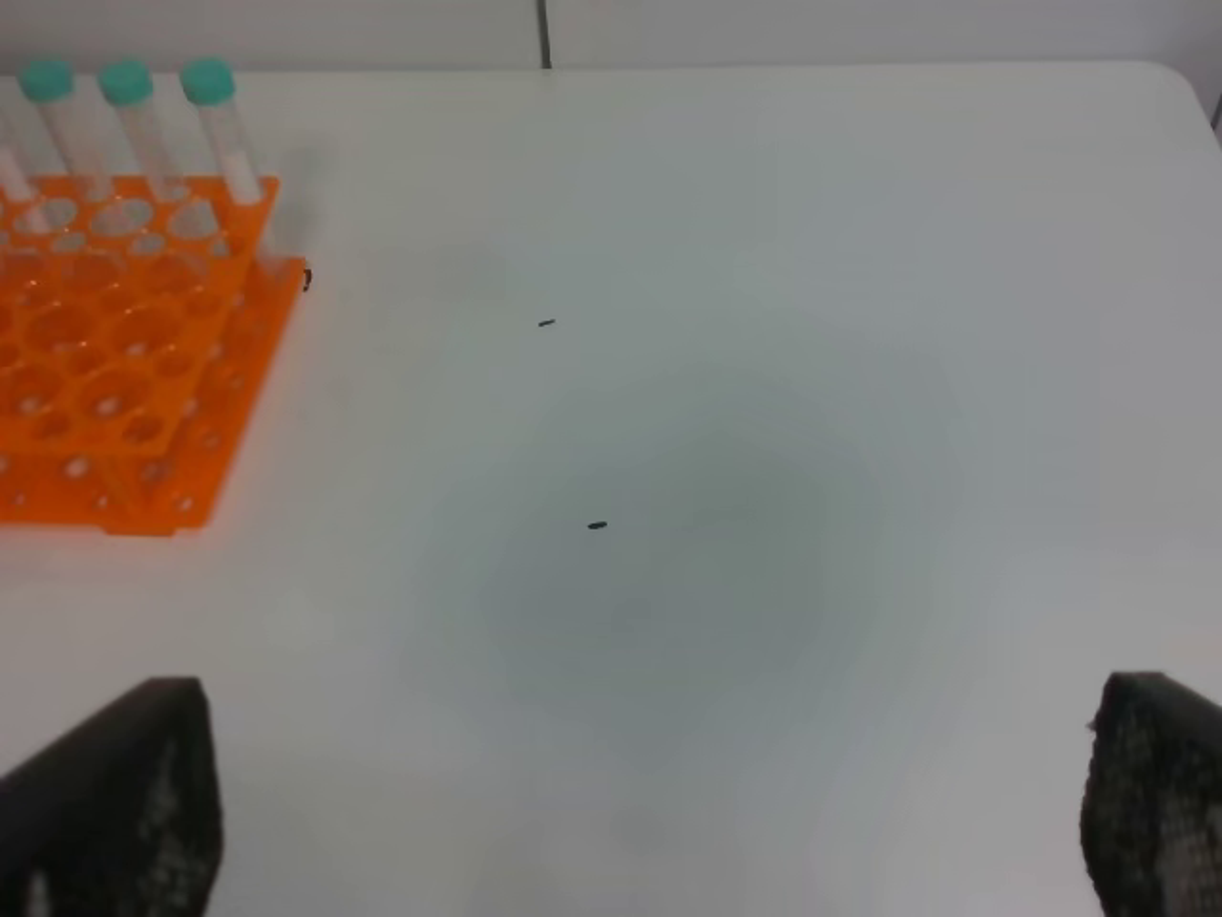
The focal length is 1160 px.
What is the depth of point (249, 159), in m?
0.521
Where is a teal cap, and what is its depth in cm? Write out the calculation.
Location: (205, 77)
Edges: (180, 81), (233, 81)
Size in pixels = 233 − 180 = 53 px
Actual size ≈ 2.1 cm
Depth = focal length × actual size ÷ size in pixels = 1160 × 2.1 ÷ 53 = 46.0 cm
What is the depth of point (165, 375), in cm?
47.6
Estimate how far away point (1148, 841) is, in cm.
10.6
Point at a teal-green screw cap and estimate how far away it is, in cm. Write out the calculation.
Location: (125, 81)
Edges: (102, 89), (150, 76)
Size in pixels = √((150 − 102)² + (89 − 76)²) = 50 px
Actual size ≈ 2.0 cm
Depth = focal length × actual size ÷ size in pixels = 1160 × 2.0 ÷ 50 = 46.4 cm
